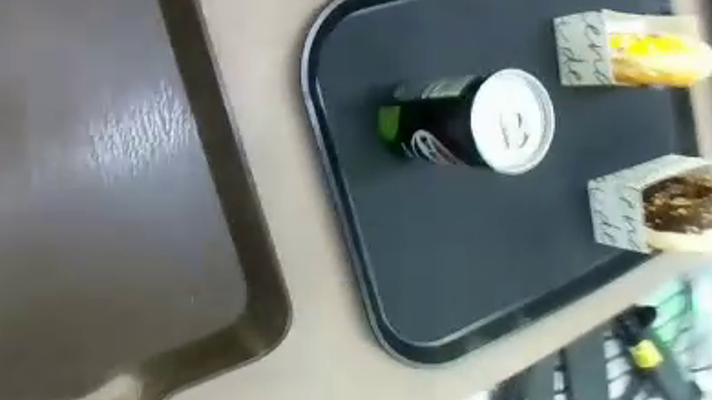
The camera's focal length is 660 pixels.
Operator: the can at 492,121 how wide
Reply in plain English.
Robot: The true width of the can at 492,121 is 1.8 inches.
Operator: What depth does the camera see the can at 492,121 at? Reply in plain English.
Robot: The range from the camera to the can at 492,121 is 12.4 inches.
